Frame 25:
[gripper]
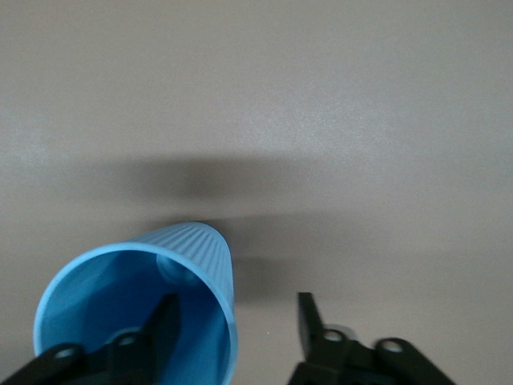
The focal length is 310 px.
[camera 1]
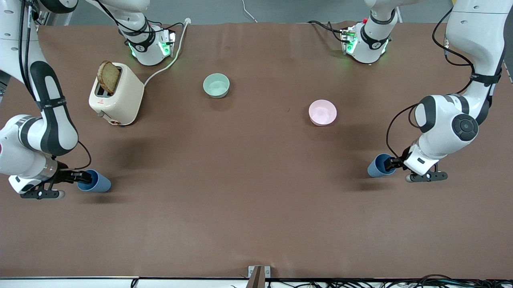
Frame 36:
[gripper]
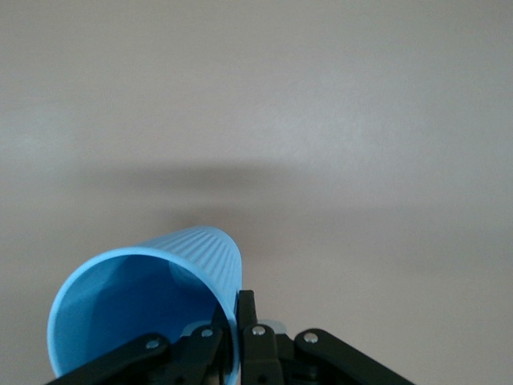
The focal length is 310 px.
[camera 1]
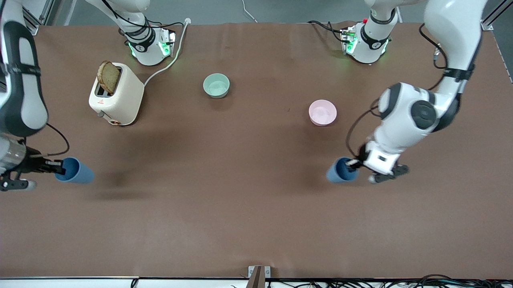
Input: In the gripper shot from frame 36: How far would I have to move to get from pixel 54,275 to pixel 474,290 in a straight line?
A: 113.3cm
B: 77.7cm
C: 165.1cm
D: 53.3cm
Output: D
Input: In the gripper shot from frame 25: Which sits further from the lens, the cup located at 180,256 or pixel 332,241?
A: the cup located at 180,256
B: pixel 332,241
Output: B
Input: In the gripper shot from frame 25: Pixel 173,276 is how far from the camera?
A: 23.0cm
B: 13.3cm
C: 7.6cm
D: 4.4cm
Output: A
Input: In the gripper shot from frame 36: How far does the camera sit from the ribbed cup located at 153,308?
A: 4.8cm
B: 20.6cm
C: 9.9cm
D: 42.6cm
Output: B
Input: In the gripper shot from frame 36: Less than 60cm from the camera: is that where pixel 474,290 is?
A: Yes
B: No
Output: A
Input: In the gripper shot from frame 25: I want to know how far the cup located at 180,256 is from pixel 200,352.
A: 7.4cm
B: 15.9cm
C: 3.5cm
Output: A
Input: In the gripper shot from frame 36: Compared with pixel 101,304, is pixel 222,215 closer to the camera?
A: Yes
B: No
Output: B
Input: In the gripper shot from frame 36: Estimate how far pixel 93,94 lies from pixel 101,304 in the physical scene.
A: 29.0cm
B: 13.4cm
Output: A
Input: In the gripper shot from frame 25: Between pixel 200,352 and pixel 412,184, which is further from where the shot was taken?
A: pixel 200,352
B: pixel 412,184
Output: B
